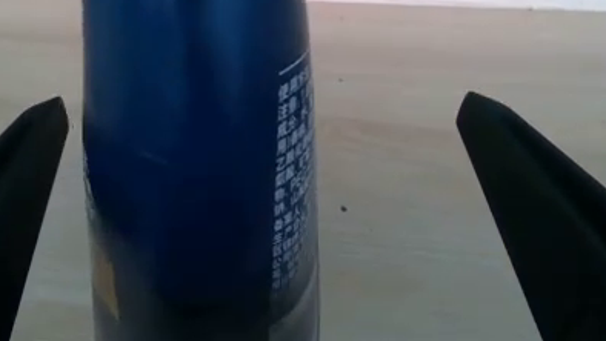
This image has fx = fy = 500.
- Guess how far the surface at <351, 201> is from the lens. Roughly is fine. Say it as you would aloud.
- Twenty-two centimetres.
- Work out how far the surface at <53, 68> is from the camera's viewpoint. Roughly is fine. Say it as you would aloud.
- Thirty-one centimetres.
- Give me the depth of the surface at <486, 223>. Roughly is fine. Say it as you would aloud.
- Twenty-one centimetres.
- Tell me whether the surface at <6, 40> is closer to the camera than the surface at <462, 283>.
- No.
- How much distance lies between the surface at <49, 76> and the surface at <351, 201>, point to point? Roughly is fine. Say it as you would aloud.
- Twenty-two centimetres.
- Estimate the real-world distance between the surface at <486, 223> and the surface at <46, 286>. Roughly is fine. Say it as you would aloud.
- Seventeen centimetres.
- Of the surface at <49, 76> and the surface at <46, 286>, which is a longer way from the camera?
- The surface at <49, 76>.
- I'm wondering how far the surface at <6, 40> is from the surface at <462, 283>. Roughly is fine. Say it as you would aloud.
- Thirty-five centimetres.
